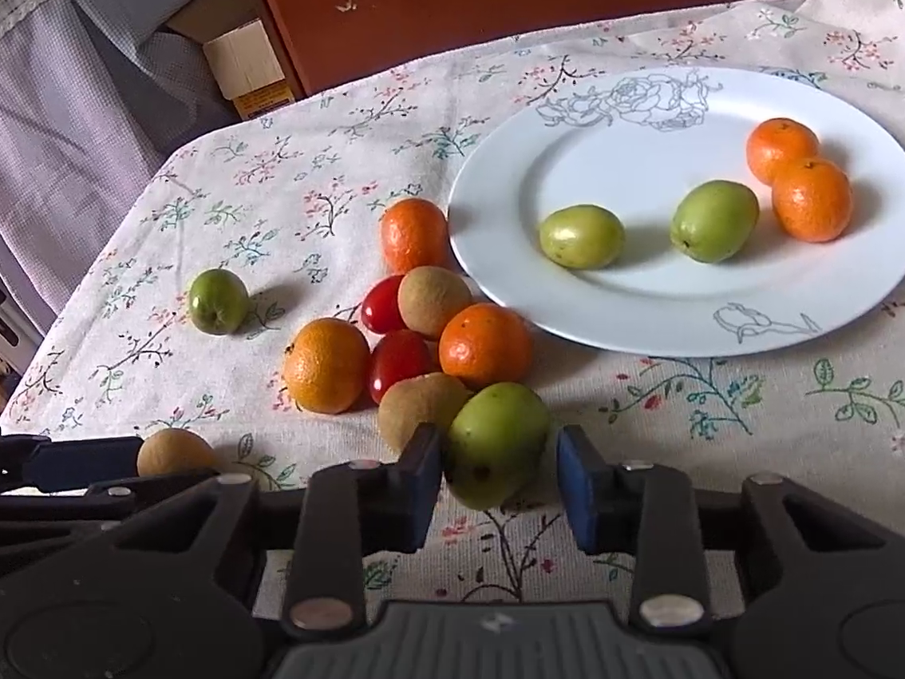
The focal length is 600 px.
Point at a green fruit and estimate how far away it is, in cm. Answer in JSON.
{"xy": [496, 442], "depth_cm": 14.0}
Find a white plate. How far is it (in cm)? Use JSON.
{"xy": [632, 314], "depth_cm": 19.3}
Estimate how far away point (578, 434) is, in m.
0.13
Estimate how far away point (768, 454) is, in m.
0.16
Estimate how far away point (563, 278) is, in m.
0.22
